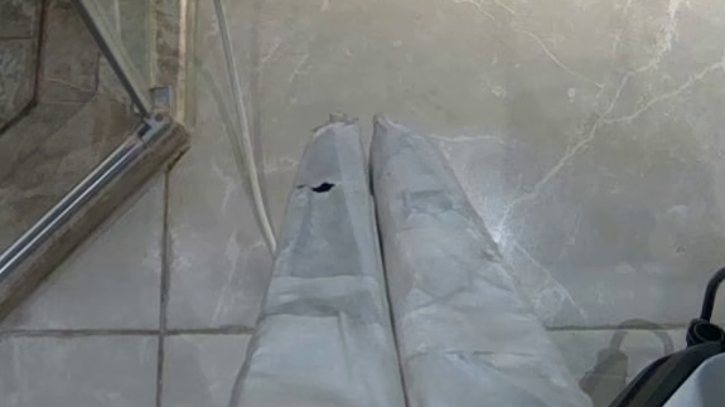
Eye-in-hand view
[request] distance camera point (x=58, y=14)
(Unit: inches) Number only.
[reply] 28.6
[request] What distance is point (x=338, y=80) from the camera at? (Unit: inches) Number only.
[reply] 29.5
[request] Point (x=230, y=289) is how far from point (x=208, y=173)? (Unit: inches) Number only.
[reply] 4.2
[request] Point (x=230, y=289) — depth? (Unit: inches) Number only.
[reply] 27.4
